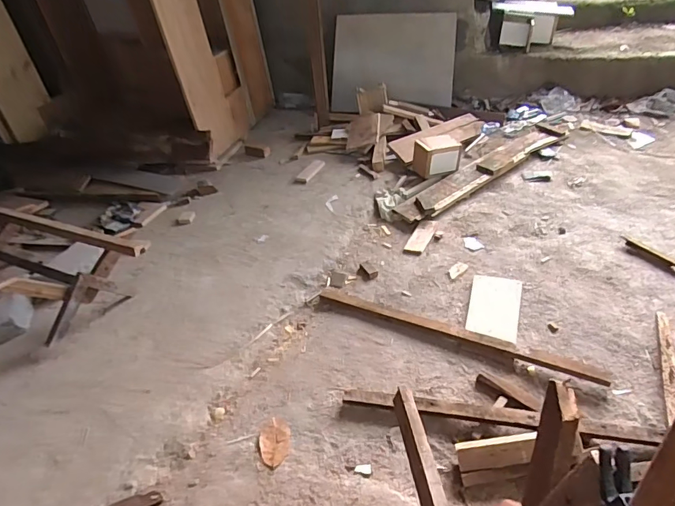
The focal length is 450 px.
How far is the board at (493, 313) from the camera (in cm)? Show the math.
Edges: (500, 277), (490, 336)
Real size ≈ 16.3 cm
Size in the image = √((500 - 490)² + (336 - 277)²) = 60 px
Distance = focal length × real size / size in the image = 450 × 16.3 / 60 = 122.2 cm
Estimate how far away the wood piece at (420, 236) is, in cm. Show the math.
Edges: (431, 220), (411, 254)
Real size ≈ 13.3 cm
Size in the image = √((431 - 411)² + (254 - 220)²) = 39 px
Distance = focal length × real size / size in the image = 450 × 13.3 / 39 = 153.5 cm
